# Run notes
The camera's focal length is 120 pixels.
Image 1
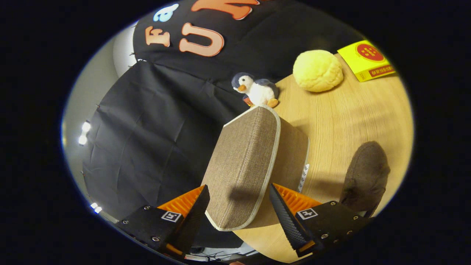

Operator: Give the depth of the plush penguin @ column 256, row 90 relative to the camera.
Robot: 47.3 centimetres
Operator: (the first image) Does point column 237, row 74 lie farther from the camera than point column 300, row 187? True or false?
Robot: true
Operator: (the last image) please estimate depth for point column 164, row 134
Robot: 80.9 centimetres
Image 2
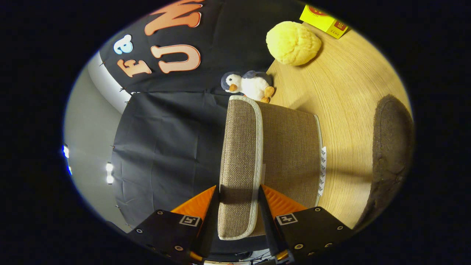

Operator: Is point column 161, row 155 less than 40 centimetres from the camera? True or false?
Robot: false
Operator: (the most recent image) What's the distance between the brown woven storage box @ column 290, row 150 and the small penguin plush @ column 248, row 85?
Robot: 36.9 centimetres
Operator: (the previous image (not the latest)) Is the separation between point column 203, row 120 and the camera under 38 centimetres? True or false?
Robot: false
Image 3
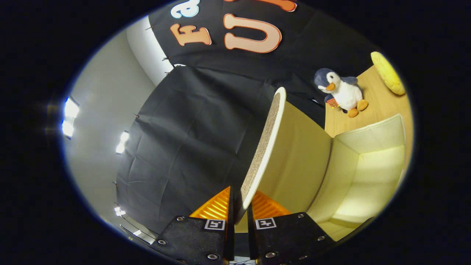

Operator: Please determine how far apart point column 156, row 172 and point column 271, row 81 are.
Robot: 120.9 centimetres
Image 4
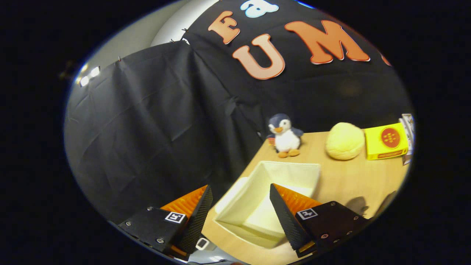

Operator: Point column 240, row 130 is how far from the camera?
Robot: 103.8 centimetres
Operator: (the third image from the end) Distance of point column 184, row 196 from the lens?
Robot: 79.1 centimetres
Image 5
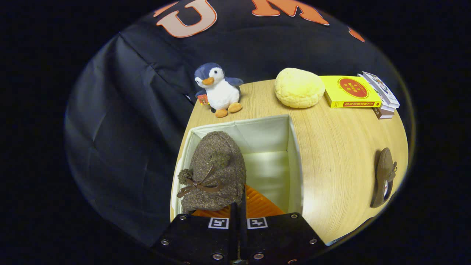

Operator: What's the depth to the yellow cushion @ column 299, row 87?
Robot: 29.2 centimetres
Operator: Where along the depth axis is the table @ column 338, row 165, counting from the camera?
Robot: 24.2 centimetres
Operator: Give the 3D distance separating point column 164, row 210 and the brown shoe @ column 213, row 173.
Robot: 79.1 centimetres
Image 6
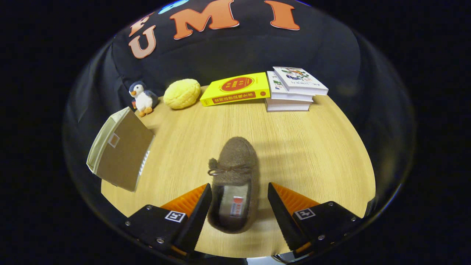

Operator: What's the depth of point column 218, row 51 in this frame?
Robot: 46.2 centimetres
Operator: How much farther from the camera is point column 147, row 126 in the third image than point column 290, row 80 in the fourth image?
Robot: 30.9 centimetres
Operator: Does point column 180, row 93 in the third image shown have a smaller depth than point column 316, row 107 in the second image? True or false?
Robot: false
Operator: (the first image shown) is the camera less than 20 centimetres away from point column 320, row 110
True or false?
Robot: false
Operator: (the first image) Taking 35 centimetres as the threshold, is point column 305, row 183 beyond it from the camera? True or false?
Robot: false
